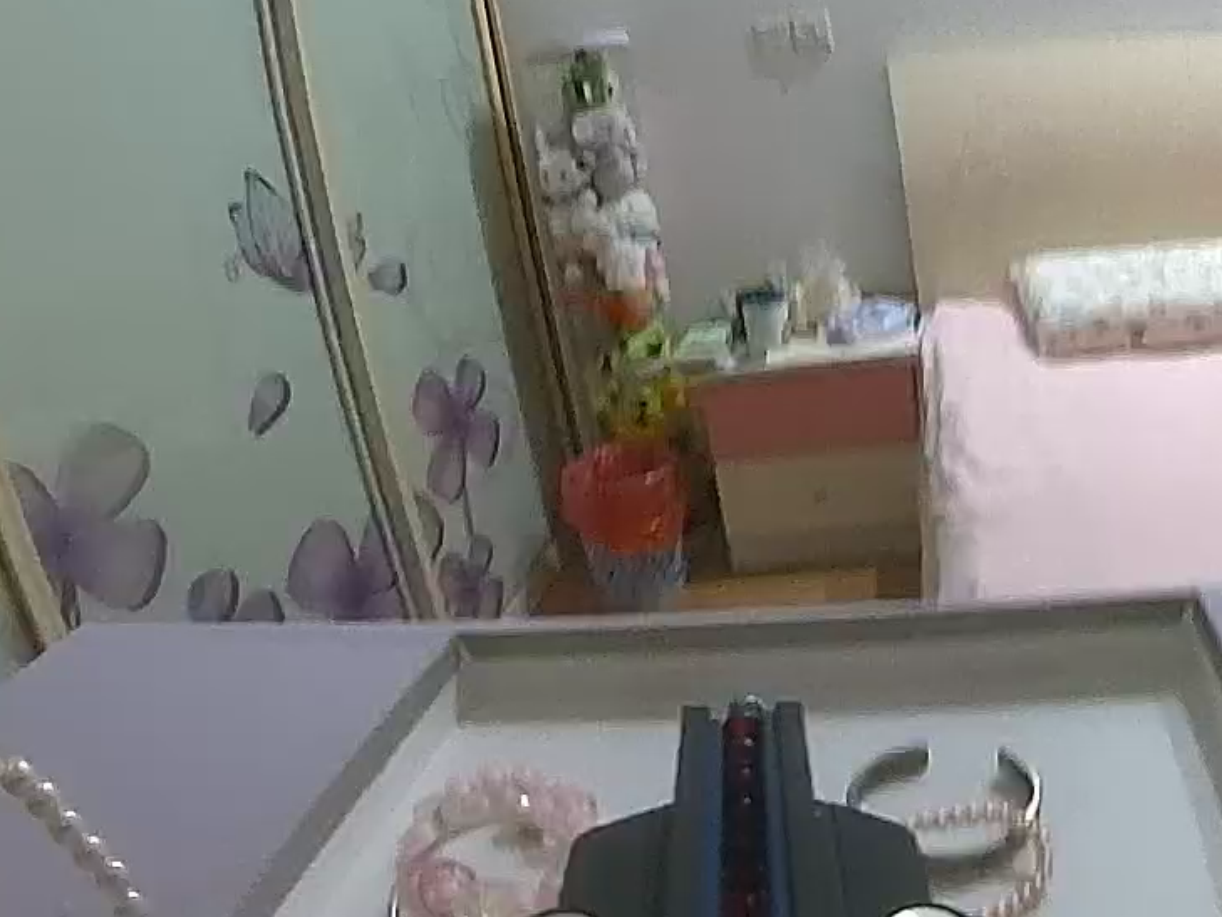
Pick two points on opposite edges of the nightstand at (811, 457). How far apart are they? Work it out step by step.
True size ≈ 47.6 cm
Edges: (801, 340), (821, 566)
Size in pixels = sqrt((821 - 801)^2 + (566 - 340)^2) = 227 px
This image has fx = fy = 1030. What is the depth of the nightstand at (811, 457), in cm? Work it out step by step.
Distance from the camera = focal length * true size / size in pixels = 1030 * 47.6 / 227 = 216.0 cm
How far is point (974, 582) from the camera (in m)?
1.14
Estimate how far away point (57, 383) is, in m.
0.99
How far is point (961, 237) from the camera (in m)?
2.14
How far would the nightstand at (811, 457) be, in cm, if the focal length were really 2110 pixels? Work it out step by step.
Distance from the camera = focal length * true size / size in pixels = 2110 * 47.6 / 227 = 442.4 cm
